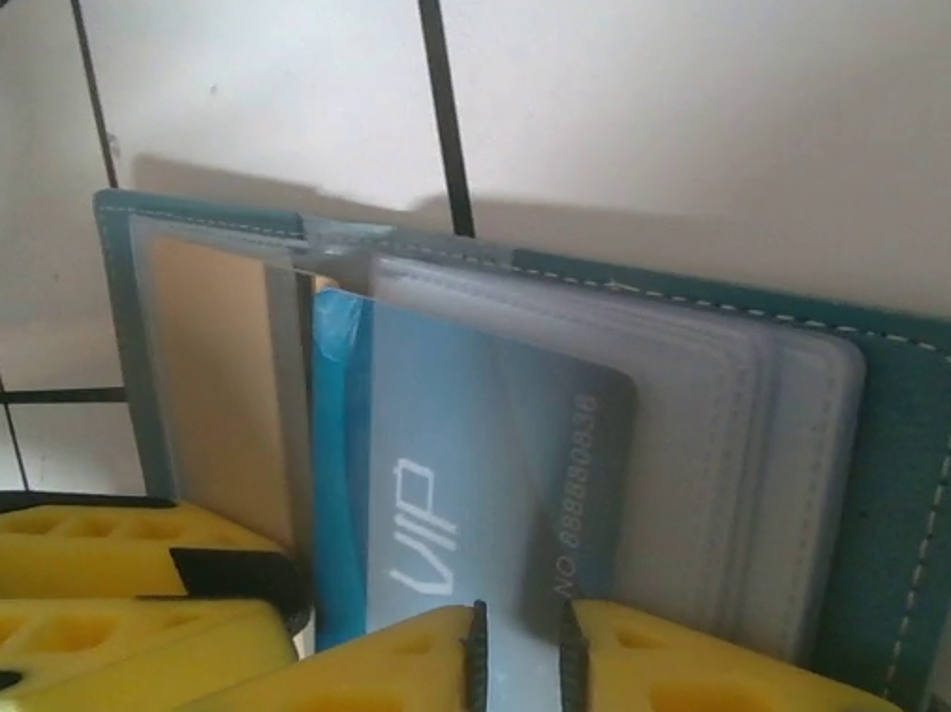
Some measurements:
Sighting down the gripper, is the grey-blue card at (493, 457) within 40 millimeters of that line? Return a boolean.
true
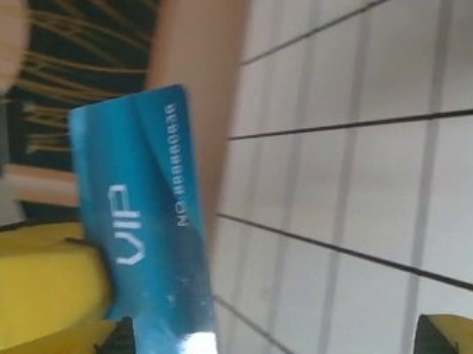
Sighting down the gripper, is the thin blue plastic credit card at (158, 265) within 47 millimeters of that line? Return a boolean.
true
